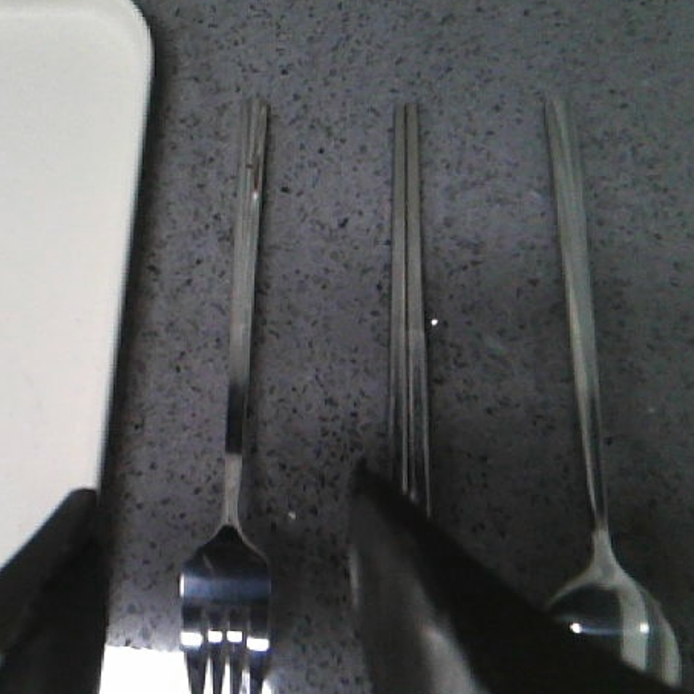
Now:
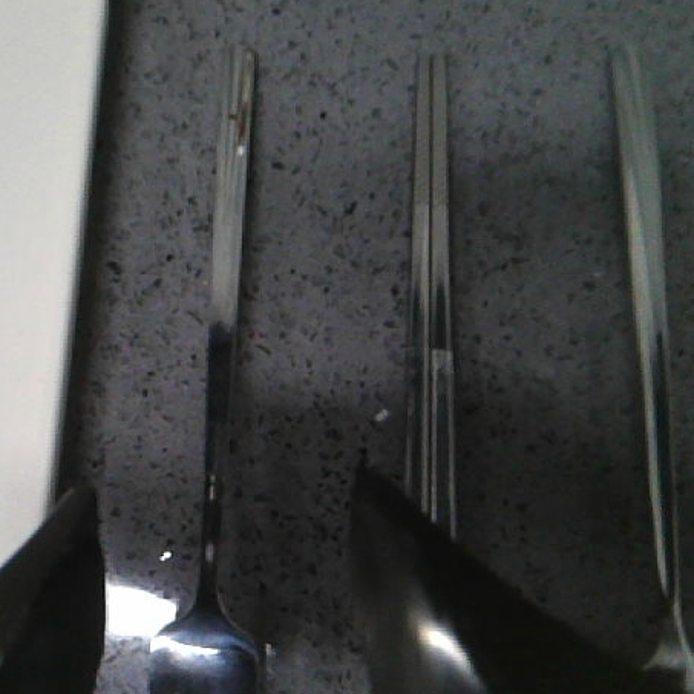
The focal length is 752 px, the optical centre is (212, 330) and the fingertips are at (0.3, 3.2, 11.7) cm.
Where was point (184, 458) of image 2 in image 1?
[210, 421]
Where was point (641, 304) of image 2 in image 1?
[573, 295]
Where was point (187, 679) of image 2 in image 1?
[212, 599]
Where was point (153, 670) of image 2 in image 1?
[184, 594]
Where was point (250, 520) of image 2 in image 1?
[263, 471]
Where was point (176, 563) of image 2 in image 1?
[203, 506]
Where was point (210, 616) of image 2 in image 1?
[231, 544]
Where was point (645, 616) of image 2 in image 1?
[584, 545]
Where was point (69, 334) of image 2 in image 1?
[118, 325]
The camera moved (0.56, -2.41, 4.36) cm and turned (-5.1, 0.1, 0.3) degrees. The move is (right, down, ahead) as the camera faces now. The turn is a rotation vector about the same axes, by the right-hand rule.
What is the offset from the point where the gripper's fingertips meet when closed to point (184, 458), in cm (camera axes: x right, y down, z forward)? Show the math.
Match in image 1: (210, 421)
Lens distortion: small
Without the rotation = (210, 421) rotated by (5.1, -0.1, -0.3) degrees = (209, 354)
Shift in y = 354 − 458 = -104 px
Pixels from centre = 354 − 330 = 24 px
Depth = (focal length × move down − pixels from centre × move ahead) / shift = (752 × (-2.41) − 24 × 4.36) / (-104) = (-1812.32 − 104.64) / (-104) = -1916.96 / (-104) = 18.4 cm
Right of the camera = (x − centre x) × depth / focal length = (184 − 212) × 18.4 / 752 = -0.7 cm
Down from the camera = (y − centre y) × depth / focal length = (458 − 330) × 18.4 / 752 = 3.1 cm
Offset = (right, down, depth) − fingertips = (-0.7, 3.1, 18.4) − (0.3, 3.2, 11.7) = (-1.0, -0.1, 6.7) cm
Between the fingers? no
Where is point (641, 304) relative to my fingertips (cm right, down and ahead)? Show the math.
Match in image 1: (573, 295)
Lens distortion: small
Without the rotation = (573, 295) rotated by (5.1, -0.1, -0.3) degrees = (574, 226)
Shift in y = 226 − 304 = -78 px
Pixels from centre = 226 − 330 = -104 px
Depth = (focal length × move down − pixels from centre × move ahead) / shift = (752 × (-2.41) − (-104) × 4.36) / (-78) = (-1812.32 − (-453.44)) / (-78) = -1358.88 / (-78) = 17.4 cm
Right of the camera = (x − centre x) × depth / focal length = (641 − 212) × 17.4 / 752 = 9.9 cm
Down from the camera = (y − centre y) × depth / focal length = (304 − 330) × 17.4 / 752 = -0.6 cm
Offset = (right, down, depth) − fingertips = (9.9, -0.6, 17.4) − (0.3, 3.2, 11.7) = (9.6, -3.8, 5.7) cm
Between the fingers? no
